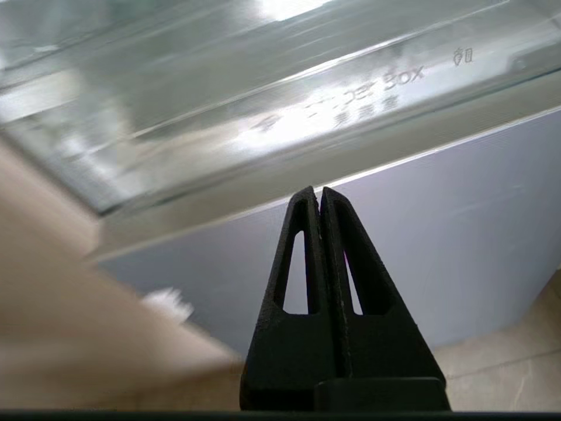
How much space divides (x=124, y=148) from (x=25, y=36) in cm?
12.5

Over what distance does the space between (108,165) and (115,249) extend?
0.09 m

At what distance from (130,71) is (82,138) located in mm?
91

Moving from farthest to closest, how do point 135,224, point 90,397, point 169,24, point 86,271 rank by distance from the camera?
point 90,397
point 86,271
point 135,224
point 169,24

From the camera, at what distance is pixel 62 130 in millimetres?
352

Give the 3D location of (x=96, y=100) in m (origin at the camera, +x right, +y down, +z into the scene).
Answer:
(-0.163, -0.097, 0.336)

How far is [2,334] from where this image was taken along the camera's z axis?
0.67 metres

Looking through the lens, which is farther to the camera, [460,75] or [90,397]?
[90,397]

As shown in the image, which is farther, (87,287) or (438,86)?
(87,287)

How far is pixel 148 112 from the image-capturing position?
1.169 feet

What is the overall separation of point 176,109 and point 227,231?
132 millimetres

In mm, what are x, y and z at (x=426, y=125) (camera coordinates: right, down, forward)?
(143, -83, 367)

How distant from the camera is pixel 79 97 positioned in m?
0.33

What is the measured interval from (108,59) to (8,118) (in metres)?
0.11

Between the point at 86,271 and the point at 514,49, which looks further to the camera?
the point at 86,271

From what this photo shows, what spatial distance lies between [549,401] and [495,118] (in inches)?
32.10

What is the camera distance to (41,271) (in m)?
0.54

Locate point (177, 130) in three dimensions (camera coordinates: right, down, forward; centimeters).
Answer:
(-10.1, -7.9, 37.4)

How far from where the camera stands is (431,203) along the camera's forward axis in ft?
1.40

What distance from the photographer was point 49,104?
32.9cm

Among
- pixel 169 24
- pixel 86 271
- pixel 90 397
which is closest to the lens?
pixel 169 24

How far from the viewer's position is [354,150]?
37.7 centimetres

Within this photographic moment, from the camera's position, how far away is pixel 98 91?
1.085 ft
